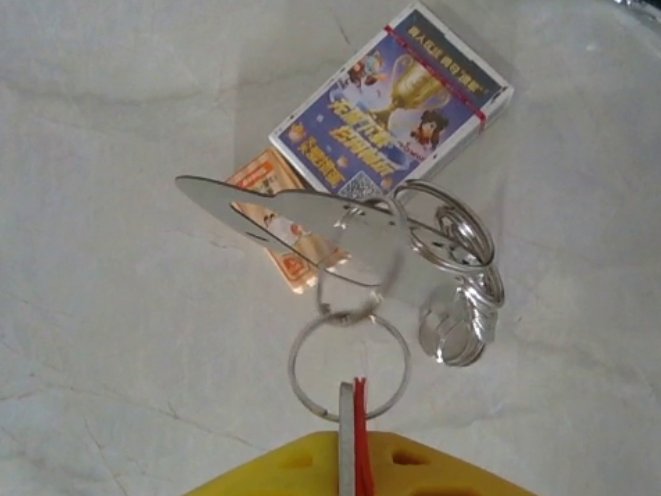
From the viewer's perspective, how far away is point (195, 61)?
272 mm

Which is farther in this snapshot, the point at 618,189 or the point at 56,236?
the point at 56,236

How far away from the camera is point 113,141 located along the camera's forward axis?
0.898 ft

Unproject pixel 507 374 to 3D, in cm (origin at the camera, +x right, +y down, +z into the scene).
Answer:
(7.4, 5.3, 22.4)

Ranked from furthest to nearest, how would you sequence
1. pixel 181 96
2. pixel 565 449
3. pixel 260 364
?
pixel 181 96 > pixel 260 364 > pixel 565 449

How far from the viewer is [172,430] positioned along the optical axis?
246 mm

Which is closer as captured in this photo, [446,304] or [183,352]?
[446,304]

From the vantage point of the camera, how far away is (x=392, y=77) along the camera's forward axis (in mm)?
233

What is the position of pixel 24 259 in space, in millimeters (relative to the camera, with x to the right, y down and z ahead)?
(-152, 6, 273)

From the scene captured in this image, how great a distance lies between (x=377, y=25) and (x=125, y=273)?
167mm

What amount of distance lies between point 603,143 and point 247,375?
0.607ft

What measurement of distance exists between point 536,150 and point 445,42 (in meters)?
0.06

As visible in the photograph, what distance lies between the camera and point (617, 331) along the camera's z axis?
21.9cm

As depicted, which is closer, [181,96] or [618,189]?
[618,189]

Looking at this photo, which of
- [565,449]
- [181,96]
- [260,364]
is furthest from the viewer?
[181,96]

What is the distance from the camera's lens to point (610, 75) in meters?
0.23

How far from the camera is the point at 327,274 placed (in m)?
0.24

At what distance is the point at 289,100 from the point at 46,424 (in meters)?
0.19

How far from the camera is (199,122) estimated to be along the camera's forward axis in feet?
0.87

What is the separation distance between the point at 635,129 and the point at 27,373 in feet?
0.98

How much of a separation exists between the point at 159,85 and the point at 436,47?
0.449 ft

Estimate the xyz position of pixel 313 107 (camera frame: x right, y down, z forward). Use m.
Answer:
(-0.007, -0.061, 0.238)

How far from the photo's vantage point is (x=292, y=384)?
0.24m
